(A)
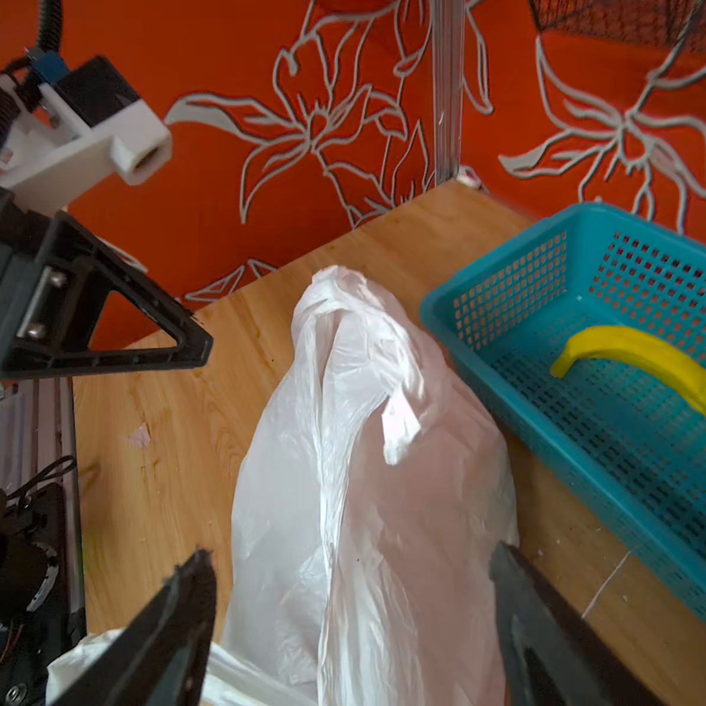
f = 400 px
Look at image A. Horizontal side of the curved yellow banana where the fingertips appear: left
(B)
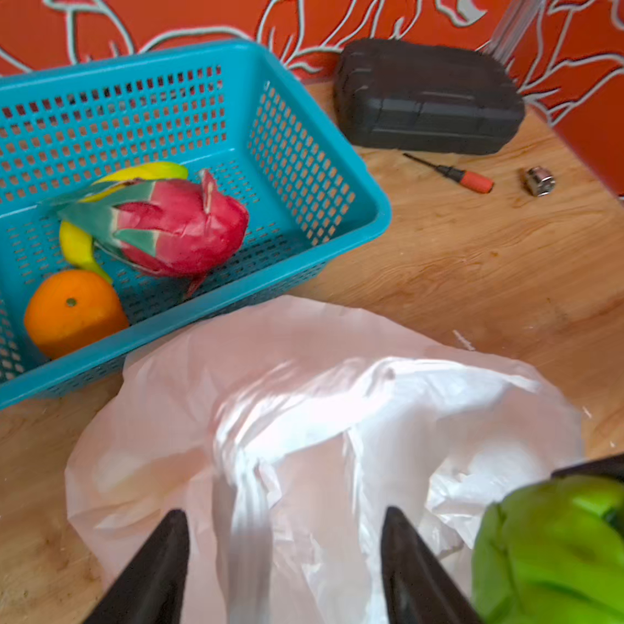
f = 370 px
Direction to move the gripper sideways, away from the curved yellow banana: right.
